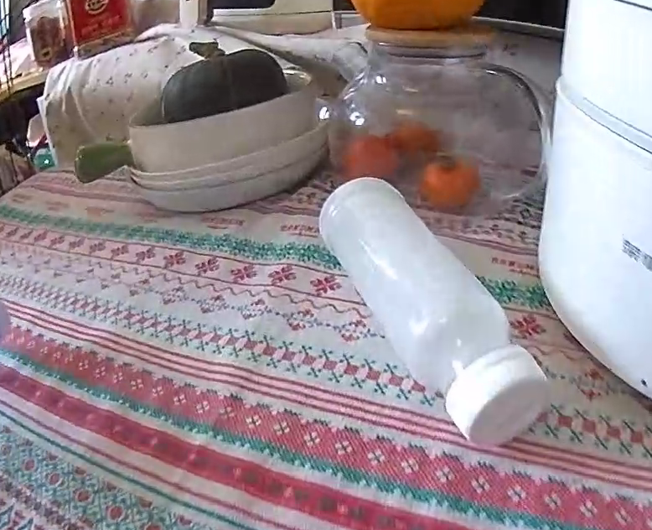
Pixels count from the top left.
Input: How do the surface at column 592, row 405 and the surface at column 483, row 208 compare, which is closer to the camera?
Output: The surface at column 592, row 405.
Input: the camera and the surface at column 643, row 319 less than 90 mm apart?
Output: No.
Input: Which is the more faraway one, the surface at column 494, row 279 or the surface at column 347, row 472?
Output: The surface at column 494, row 279.
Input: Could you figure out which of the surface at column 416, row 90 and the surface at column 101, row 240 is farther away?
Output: The surface at column 101, row 240.
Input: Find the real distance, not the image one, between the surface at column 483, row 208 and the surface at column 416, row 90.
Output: About 92 mm.
